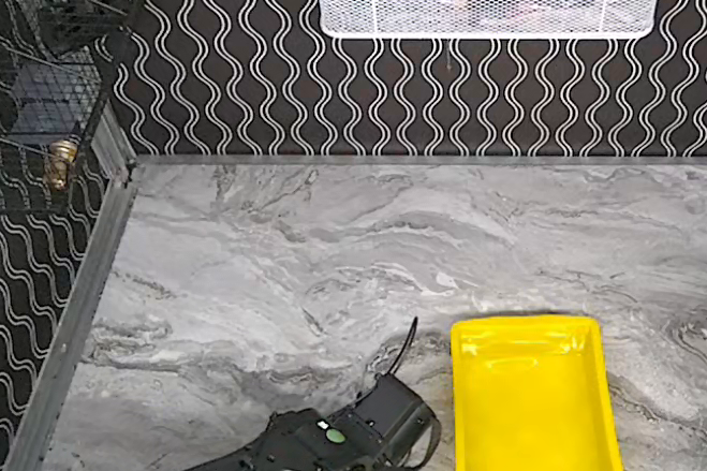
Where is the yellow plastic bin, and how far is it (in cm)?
(535, 428), 93.5 cm
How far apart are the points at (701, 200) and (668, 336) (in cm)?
25.3
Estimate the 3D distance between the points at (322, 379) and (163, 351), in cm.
21.2
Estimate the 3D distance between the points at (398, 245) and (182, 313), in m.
0.304
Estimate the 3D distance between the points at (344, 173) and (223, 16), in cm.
28.1
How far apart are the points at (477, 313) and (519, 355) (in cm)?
8.3
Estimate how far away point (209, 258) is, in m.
1.116
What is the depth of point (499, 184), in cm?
120.8
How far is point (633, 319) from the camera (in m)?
1.050
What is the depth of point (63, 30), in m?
0.941
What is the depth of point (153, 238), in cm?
114.5
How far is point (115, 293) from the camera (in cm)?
107.7
